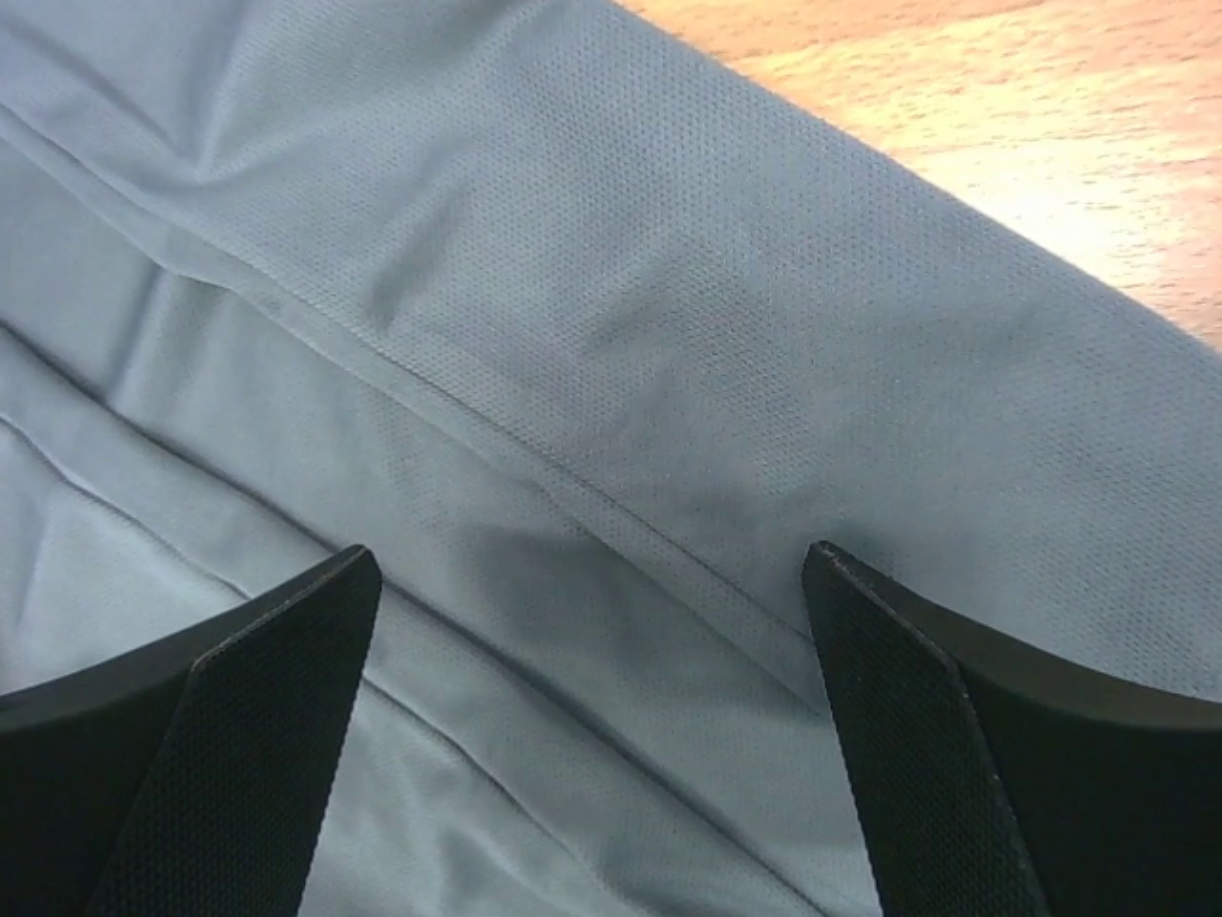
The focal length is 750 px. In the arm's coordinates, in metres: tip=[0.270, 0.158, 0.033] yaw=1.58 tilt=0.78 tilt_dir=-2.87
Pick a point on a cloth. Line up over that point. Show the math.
Cloth: at (485, 291)
Going straight down, the gripper lands at: (610, 540)
Error right in the image ≈ -0.027 m
Error up in the image ≈ 0.055 m
Image right, in the arm's axes = (cos(yaw), sin(yaw)) = (cos(1.58), sin(1.58)) = (-0.009, 1.000)
Image up, in the arm's axes = (-sin(yaw), cos(yaw)) = (-1.000, -0.009)
Move = error right × image right + error up × image up = -0.027 × (-0.009, 1.000) + 0.055 × (-1.000, -0.009) = (-0.055, -0.027) m
New position = tip + move = (0.270, 0.158) + (-0.055, -0.027) = (0.215, 0.131) m
Length of the move = √((-0.055)² + (-0.027)²) = 0.061 m
Lined up to begin with (within 0.02 m)? 0.061 ≥ 0.02, so no
